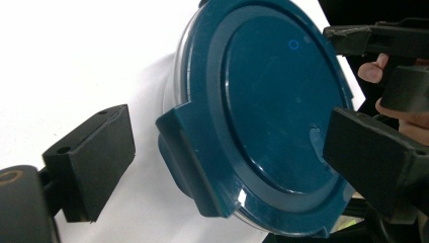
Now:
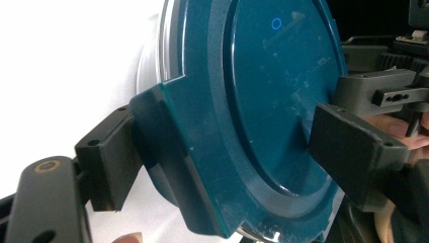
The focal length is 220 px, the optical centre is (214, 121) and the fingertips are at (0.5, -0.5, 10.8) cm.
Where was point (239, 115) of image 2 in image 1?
[234, 129]
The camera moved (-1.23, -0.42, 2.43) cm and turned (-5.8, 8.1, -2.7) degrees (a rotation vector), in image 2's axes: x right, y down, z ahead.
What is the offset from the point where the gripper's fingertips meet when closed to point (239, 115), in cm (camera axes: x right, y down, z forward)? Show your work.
Same point in image 1: (234, 129)
Lens distortion: small
With the camera's turn undone = (234, 129) rotated by (5.8, -8.1, 2.7) degrees = (203, 107)
Parallax in x = 203 - 239 = -36 px
Pixels from centre = 203 - 214 = -11 px
Depth = (focal length * move right - pixels from centre * move ahead) / parallax = (220 * (-1.23) - (-11) * 2.43) / (-36) = (-270.6 - (-26.73)) / (-36) = -243.87 / (-36) = 6.8 cm
Right of the camera = (x - centre x) * depth / focal length = (239 - 214) * 6.8 / 220 = 0.8 cm
Down from the camera = (y - centre y) * depth / focal length = (115 - 121) * 6.8 / 220 = -0.2 cm
Offset = (right, down, depth) - fingertips = (0.8, -0.2, 6.8) - (0.5, -0.5, 10.8) = (0.3, 0.3, -4.0) cm
Would closing now pinch that exact spot? maybe
